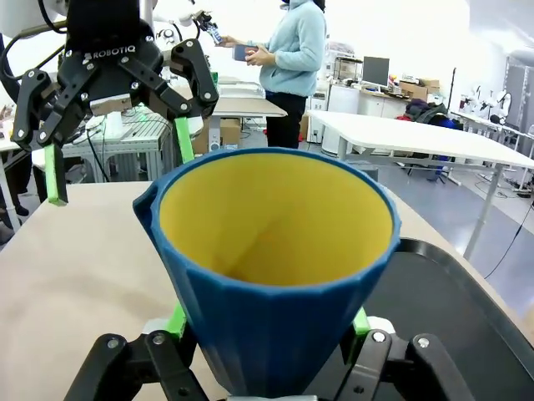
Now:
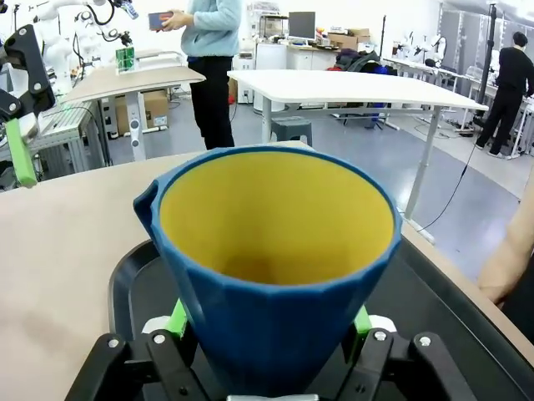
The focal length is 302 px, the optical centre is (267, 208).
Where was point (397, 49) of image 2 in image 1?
[464, 103]
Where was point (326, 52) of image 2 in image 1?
[397, 100]
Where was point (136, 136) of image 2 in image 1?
hidden
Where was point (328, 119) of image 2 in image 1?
[393, 167]
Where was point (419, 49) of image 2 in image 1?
[485, 104]
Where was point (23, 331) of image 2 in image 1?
[124, 303]
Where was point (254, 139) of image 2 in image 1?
hidden
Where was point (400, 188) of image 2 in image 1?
[457, 242]
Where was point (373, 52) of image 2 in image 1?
[442, 104]
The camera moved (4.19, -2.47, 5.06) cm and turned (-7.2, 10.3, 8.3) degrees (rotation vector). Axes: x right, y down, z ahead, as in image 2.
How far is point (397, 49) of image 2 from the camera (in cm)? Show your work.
Match in image 1: (464, 103)
Lens distortion: too large to triangulate
Estimated depth ≈ 420.0 cm
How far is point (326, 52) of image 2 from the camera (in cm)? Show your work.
Match in image 1: (397, 100)
Lens distortion: too large to triangulate
Estimated depth ≈ 320.5 cm
